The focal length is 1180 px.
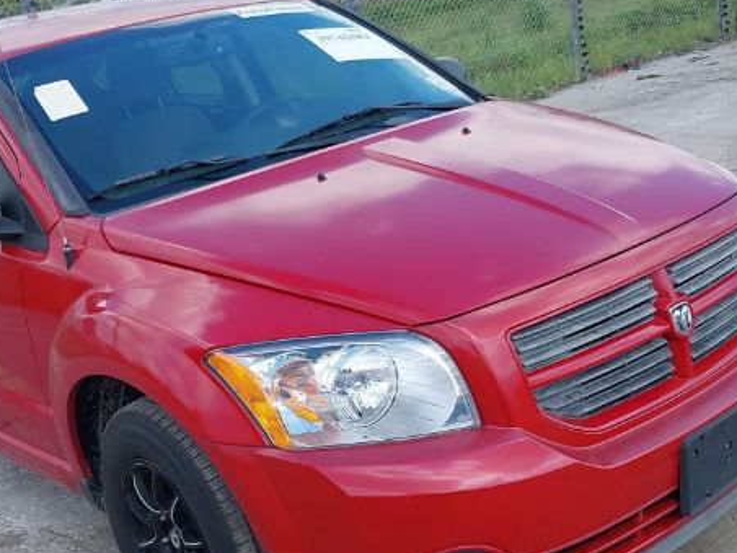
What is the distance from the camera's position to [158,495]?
308 cm

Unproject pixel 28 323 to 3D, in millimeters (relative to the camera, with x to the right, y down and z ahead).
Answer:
(-1003, 139, 3426)

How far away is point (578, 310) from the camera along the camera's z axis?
273 centimetres

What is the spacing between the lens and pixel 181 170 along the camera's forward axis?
11.3ft

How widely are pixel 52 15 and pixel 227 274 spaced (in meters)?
1.92

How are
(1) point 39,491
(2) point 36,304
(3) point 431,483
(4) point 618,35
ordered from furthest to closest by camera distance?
1. (4) point 618,35
2. (1) point 39,491
3. (2) point 36,304
4. (3) point 431,483

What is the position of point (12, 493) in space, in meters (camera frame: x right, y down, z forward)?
(-1.37, 0.83, 4.42)

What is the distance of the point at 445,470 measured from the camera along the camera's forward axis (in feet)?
8.25

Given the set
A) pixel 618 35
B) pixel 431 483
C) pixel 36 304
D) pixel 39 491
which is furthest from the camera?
pixel 618 35

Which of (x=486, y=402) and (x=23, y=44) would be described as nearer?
(x=486, y=402)

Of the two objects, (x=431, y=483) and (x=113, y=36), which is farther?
(x=113, y=36)

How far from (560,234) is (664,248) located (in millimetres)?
272

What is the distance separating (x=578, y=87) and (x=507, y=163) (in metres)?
9.00

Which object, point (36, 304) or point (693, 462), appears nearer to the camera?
point (693, 462)

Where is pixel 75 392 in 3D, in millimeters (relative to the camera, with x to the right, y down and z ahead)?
(-820, 324, 3255)

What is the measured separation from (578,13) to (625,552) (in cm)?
1001

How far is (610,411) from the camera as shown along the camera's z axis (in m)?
2.74

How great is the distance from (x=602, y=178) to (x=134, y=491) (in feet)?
4.97

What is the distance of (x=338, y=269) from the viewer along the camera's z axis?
2.77 meters

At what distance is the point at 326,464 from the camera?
256 cm

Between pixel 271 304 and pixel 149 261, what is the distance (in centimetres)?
44

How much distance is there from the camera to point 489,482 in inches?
98.6

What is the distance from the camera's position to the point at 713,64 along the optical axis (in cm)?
1196
